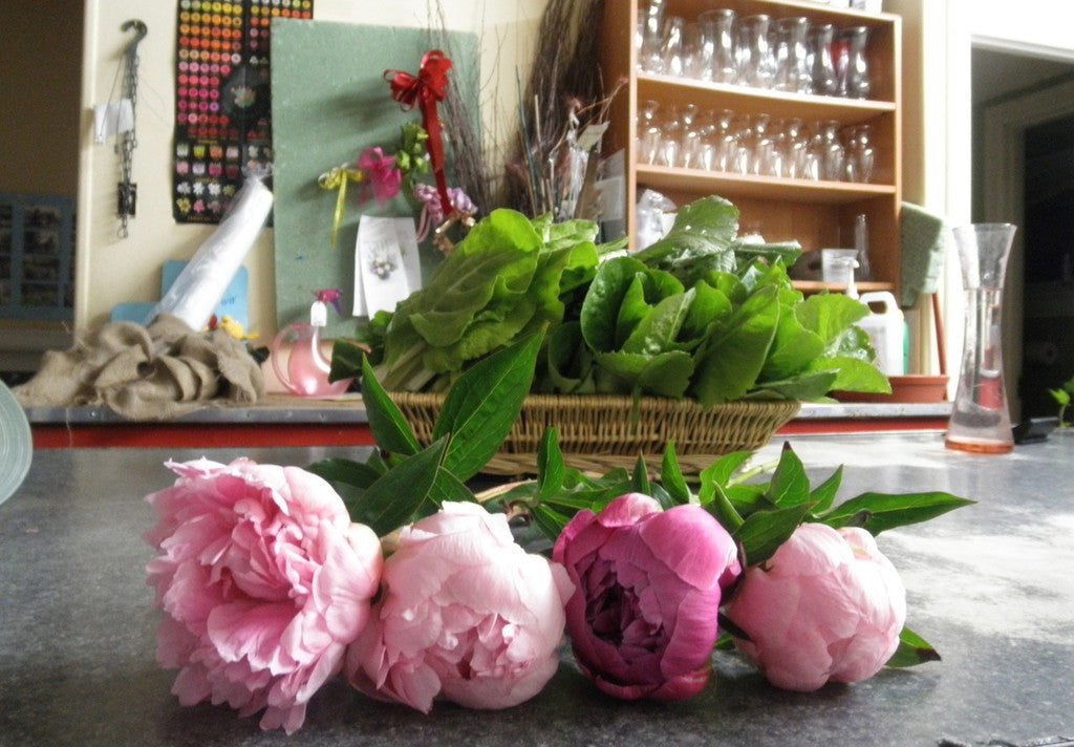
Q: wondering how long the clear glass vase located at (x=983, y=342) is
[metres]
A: 0.26 m
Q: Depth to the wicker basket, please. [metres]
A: 1.09 m
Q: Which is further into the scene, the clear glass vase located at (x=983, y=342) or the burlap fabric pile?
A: the burlap fabric pile
